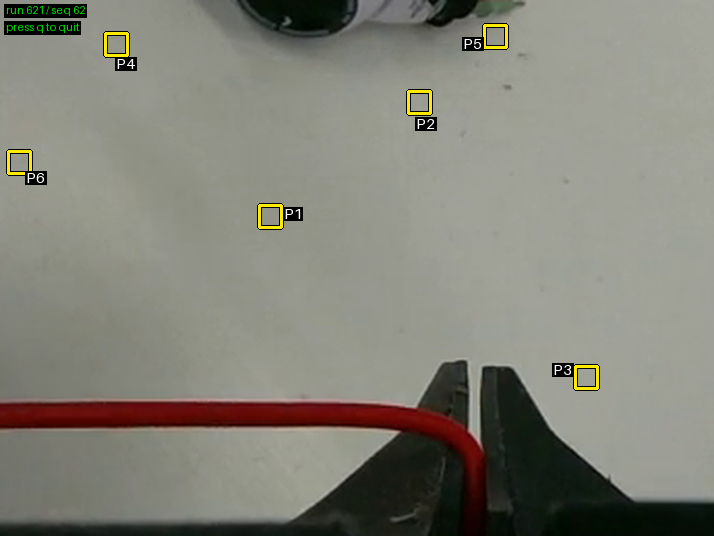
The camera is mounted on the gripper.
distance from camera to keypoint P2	49.1 cm
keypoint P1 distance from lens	45.5 cm
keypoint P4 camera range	45.6 cm
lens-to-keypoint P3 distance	47.7 cm
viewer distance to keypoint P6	43.2 cm
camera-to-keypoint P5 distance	51.3 cm
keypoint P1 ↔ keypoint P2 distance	11.6 cm
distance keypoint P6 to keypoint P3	32.9 cm
